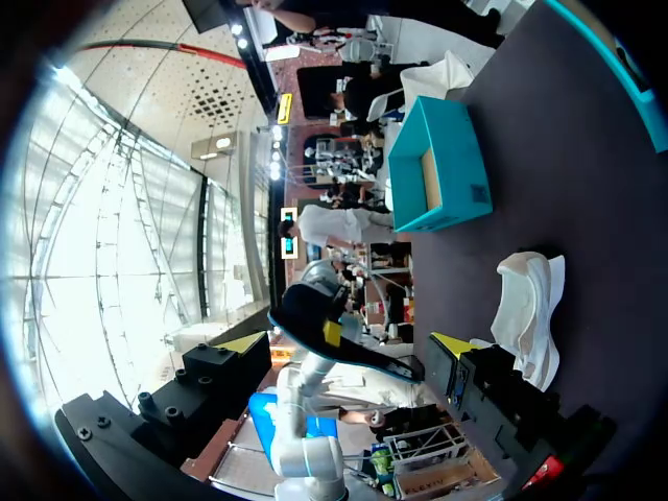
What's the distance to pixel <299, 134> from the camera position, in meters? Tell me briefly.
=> Relative to the camera, pixel <299, 134> sits at a depth of 5.584 m.
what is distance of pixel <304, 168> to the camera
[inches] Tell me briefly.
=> In camera coordinates, pixel <304, 168> has a depth of 248.3 in.
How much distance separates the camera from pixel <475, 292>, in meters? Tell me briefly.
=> The camera is separated from pixel <475, 292> by 0.502 m.
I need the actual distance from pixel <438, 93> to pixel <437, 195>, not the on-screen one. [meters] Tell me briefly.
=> A straight line from pixel <438, 93> to pixel <437, 195> would be 0.971 m long.
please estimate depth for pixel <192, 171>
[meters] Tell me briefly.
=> Pixel <192, 171> has a depth from the camera of 4.653 m.
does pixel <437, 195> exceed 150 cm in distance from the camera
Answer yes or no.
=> No.
